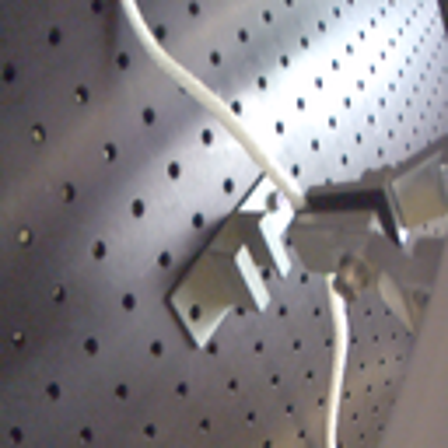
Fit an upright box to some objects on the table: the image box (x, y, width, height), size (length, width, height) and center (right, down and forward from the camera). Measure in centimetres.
1. silver metal bracket: [172, 178, 122, 168], [8.5, 3.3, 2.9], [1.3, 1.4, 20.0] cm

